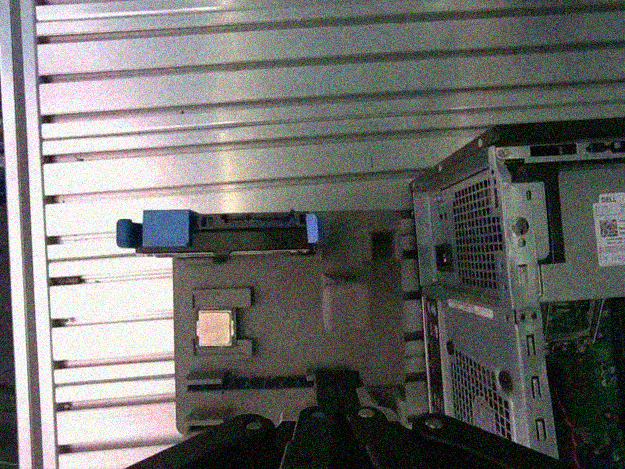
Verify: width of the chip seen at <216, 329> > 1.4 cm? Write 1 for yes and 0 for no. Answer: 1
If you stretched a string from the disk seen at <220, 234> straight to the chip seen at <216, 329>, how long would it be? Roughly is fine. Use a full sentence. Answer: The 3D distance between the disk seen at <220, 234> and the chip seen at <216, 329> comes to 16 cm.
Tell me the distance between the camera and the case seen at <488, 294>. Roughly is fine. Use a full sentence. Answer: Along the camera's viewing axis, the case seen at <488, 294> is 26 cm out.
